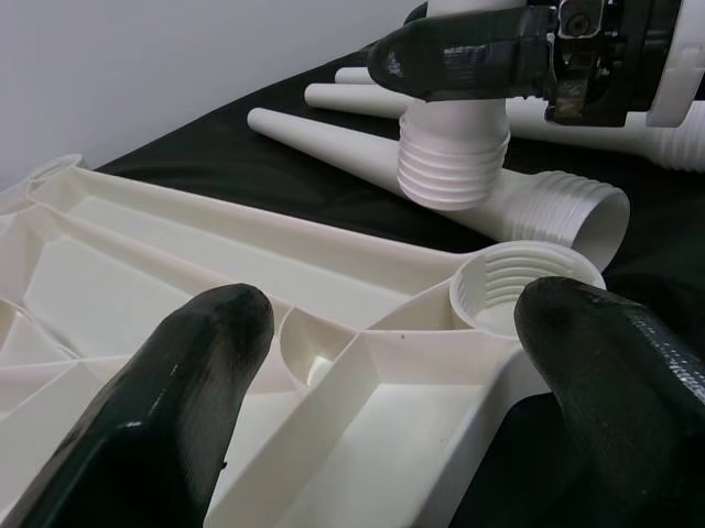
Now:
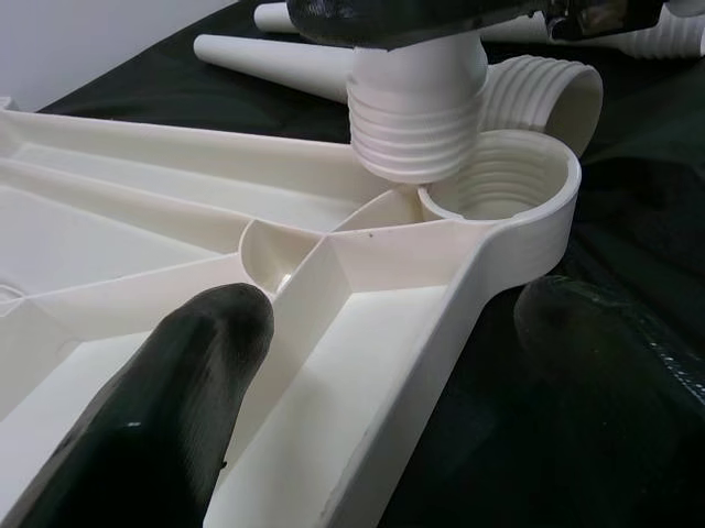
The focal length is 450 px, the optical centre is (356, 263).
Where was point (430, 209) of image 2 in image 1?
[460, 317]
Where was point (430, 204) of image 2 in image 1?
[460, 312]
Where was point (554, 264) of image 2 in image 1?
hidden
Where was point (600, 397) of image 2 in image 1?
on the gripper
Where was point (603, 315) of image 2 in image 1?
on the gripper
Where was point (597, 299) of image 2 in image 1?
on the gripper
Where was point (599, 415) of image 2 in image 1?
on the gripper
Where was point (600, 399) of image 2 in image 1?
on the gripper
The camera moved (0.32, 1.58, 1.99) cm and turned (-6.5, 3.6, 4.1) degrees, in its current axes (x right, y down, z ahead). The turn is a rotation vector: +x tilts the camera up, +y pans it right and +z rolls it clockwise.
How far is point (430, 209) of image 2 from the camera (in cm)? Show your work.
In image 1: (460, 317)
Lens distortion: small
Corrected for the turn = (460, 317) rotated by (6.5, -3.6, -4.1) degrees = (432, 259)
Parallax in y = 259 - 209 = 50 px
Pixels from centre = 259 - 263 = -4 px
Depth = (focal length × move down - pixels from centre × move ahead) / parallax = (450 × 1.58 - (-4) × 1.99) / 50 = (711 - (-7.96)) / 50 = 718.96 / 50 = 14.4 cm
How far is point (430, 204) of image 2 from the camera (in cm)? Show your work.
In image 1: (460, 312)
Lens distortion: small
Corrected for the turn = (460, 312) rotated by (6.5, -3.6, -4.1) degrees = (432, 254)
Parallax in y = 254 - 204 = 50 px
Pixels from centre = 254 - 263 = -9 px
Depth = (focal length × move down - pixels from centre × move ahead) / parallax = (450 × 1.58 - (-9) × 1.99) / 50 = (711 - (-17.91)) / 50 = 728.91 / 50 = 14.6 cm
